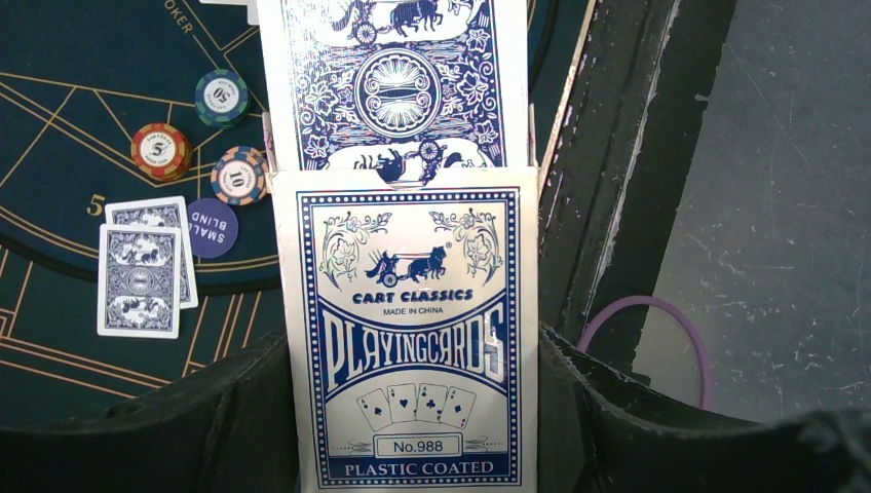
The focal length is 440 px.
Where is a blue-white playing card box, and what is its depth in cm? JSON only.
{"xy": [404, 180], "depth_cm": 10.8}
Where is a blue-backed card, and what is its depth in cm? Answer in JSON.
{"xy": [140, 249], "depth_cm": 34.4}
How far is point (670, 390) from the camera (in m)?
0.362
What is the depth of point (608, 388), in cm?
8.5
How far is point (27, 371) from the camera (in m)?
0.345
